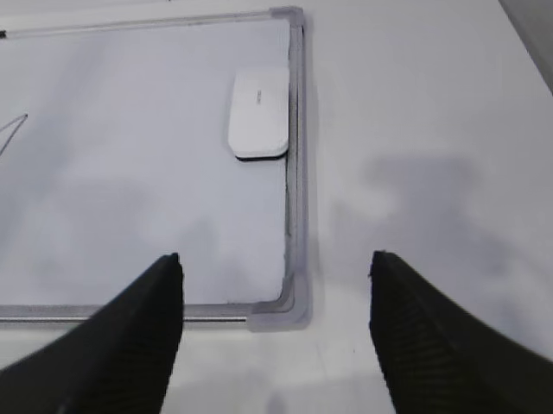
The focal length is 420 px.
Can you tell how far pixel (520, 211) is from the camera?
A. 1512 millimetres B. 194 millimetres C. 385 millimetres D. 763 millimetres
C
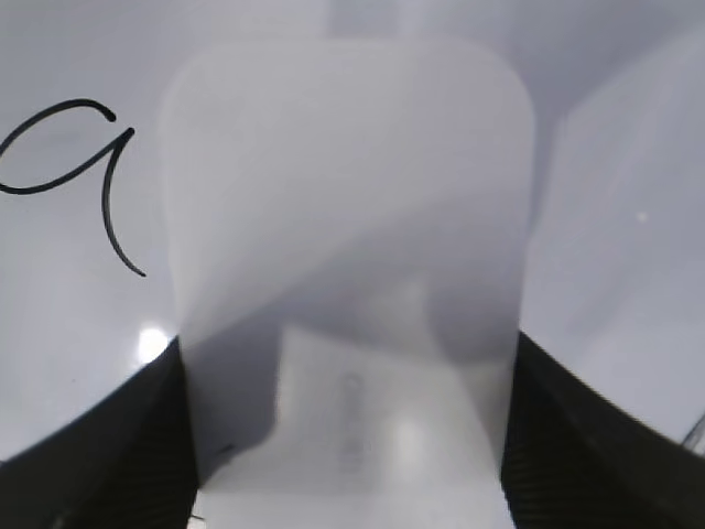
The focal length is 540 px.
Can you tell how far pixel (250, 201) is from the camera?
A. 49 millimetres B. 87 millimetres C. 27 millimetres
B
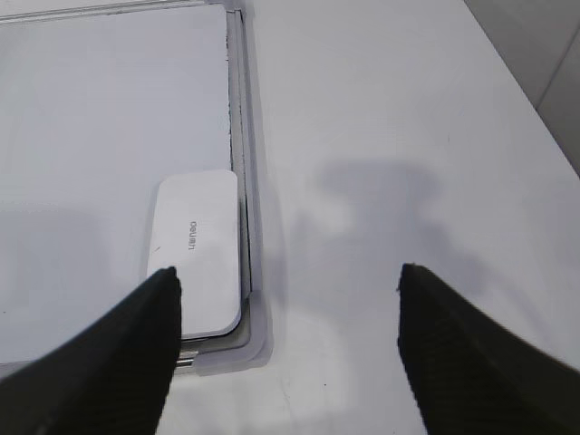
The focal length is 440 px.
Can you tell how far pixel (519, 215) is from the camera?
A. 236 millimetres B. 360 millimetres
B
